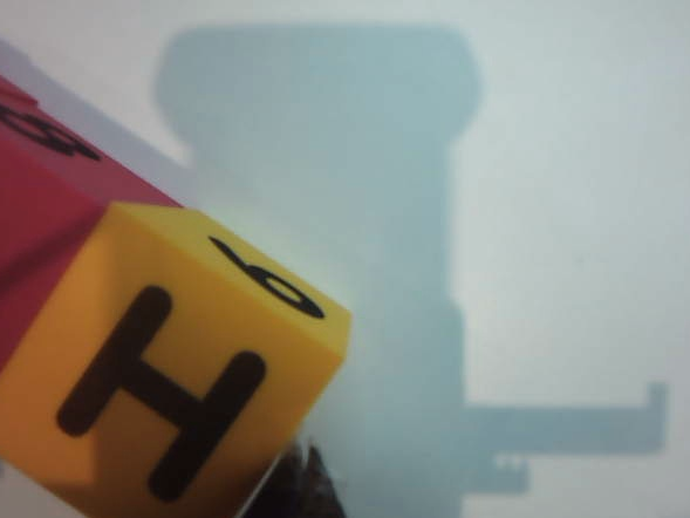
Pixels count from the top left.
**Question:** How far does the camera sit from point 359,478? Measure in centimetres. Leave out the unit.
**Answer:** 14.4

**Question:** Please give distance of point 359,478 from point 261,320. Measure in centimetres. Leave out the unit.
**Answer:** 7.2

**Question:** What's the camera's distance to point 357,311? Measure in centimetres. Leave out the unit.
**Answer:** 14.1

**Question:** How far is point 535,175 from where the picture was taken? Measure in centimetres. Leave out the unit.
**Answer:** 13.8

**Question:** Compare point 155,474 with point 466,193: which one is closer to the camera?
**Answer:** point 155,474

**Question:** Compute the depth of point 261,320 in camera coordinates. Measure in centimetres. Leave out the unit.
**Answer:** 9.5

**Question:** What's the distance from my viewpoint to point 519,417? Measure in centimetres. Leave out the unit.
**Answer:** 14.2

